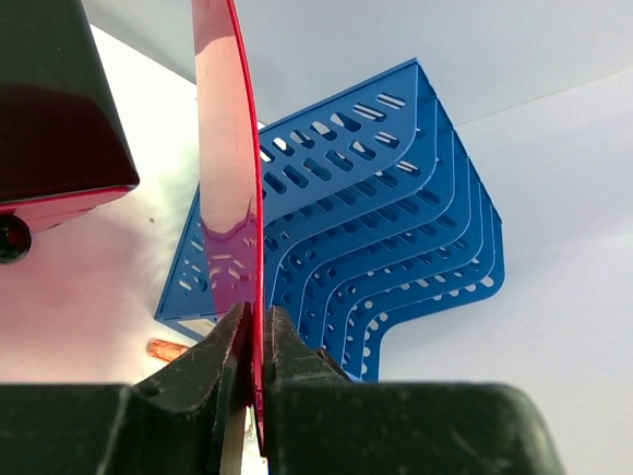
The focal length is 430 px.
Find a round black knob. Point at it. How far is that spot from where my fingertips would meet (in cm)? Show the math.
Where the fingertips would meet: pixel (260, 314), depth ≈ 14.9 cm
Round black knob: pixel (1, 239), depth ≈ 23.9 cm
Forward = object depth − fingertip depth = 23.9 − 14.9 = 9.0 cm
Right of the fingertips ≈ -14.9 cm
Down from the fingertips ≈ -3.2 cm
Straight-line distance = √(forward² + right² + down²) = √(9.0² + (-14.9)² + (-3.2)²) = 17.7 cm
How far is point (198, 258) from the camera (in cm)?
49.4
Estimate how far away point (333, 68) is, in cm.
59.6
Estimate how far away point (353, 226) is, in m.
0.507
